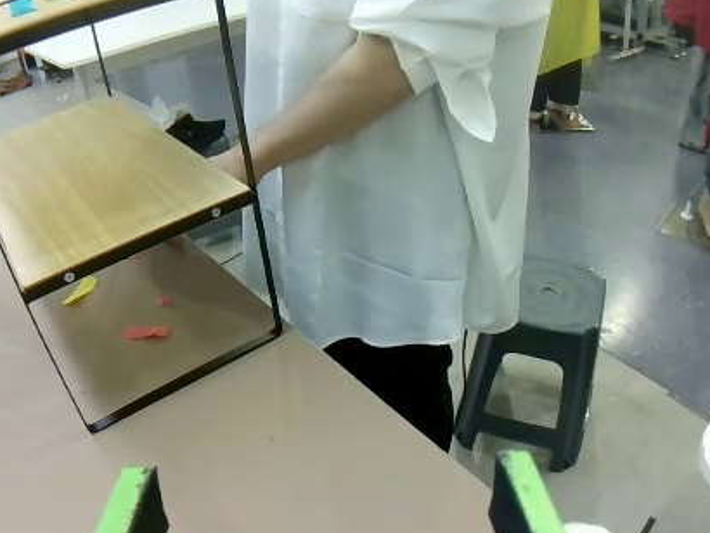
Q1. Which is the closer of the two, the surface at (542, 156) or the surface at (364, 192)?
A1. The surface at (364, 192)

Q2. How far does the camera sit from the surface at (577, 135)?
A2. 2.998 meters

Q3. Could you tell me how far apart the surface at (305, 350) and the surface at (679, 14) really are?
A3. 2.025 meters

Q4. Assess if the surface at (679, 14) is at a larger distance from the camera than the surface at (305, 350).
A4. Yep

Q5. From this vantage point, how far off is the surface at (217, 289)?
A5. 0.669 meters

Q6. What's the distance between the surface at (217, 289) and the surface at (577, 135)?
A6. 2.747 meters

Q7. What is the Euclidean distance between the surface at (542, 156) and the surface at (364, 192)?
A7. 2.355 meters

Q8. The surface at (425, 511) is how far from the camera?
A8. 0.435 meters

